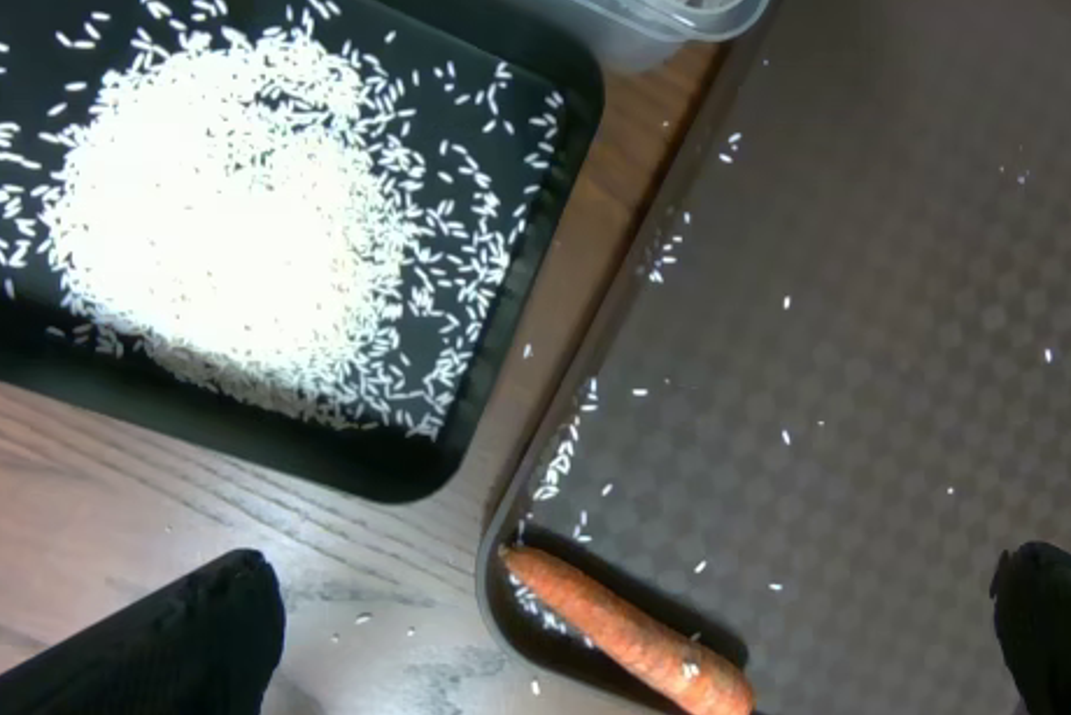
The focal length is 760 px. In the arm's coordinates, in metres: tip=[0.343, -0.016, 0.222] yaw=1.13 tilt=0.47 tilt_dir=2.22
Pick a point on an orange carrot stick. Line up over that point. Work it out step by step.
Orange carrot stick: at (622, 634)
Spot straight below the gripper: (503, 376)
Gap right in the picture: about 0.049 m
Gap up in the picture: about -0.109 m
Picture right, in the arm's axes = (cos(yaw), sin(yaw)) = (cos(1.13), sin(1.13)) = (0.427, 0.904)
Picture up, in the arm's axes = (-sin(yaw), cos(yaw)) = (-0.904, 0.427)
Move = gap right * picture right + gap up * picture up = 0.049 * (0.427, 0.904) + (-0.109) * (-0.904, 0.427) = (0.119, -0.002) m
Target = tip + move = (0.343, -0.016) + (0.119, -0.002) = (0.462, -0.018) m
Length of the move = sqrt(0.119^2 + (-0.002)^2) = 0.119 m
Lined up before the move (within 0.02 m)? 0.119 >= 0.02, so no
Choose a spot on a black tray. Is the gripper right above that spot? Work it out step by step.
Black tray: at (499, 64)
Spot straight below the gripper: (503, 376)
Gap right in the picture: about -0.002 m
Gap up in the picture: about 0.129 m
Picture right, in the arm's axes = (cos(yaw), sin(yaw)) = (cos(1.13), sin(1.13)) = (0.427, 0.904)
Picture up, in the arm's axes = (-sin(yaw), cos(yaw)) = (-0.904, 0.427)
Move = gap right * picture right + gap up * picture up = -0.002 * (0.427, 0.904) + 0.129 * (-0.904, 0.427) = (-0.117, 0.053) m
Target = tip + move = (0.343, -0.016) + (-0.117, 0.053) = (0.226, 0.037) m
Length of the move = sqrt((-0.117)^2 + 0.053^2) = 0.128 m
Lined up (within 0.02 m)? 0.128 >= 0.02, so no
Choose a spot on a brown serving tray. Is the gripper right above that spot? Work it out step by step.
Brown serving tray: at (976, 250)
Spot straight below the gripper: (503, 376)
Gap right in the picture: about 0.223 m
Gap up in the picture: about 0.058 m
Picture right, in the arm's axes = (cos(yaw), sin(yaw)) = (cos(1.13), sin(1.13)) = (0.427, 0.904)
Picture up, in the arm's axes = (-sin(yaw), cos(yaw)) = (-0.904, 0.427)
Move = gap right * picture right + gap up * picture up = 0.223 * (0.427, 0.904) + 0.058 * (-0.904, 0.427) = (0.043, 0.226) m
Target = tip + move = (0.343, -0.016) + (0.043, 0.226) = (0.386, 0.210) m
Length of the move = sqrt(0.043^2 + 0.226^2) = 0.230 m
Lined up (within 0.02 m)? 0.230 >= 0.02, so no
